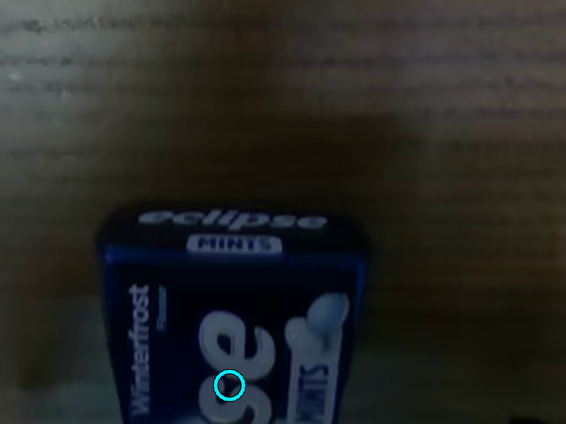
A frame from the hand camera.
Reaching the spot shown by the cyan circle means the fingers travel 0.00 metres to the left, 0.02 metres up and 0.01 metres back.
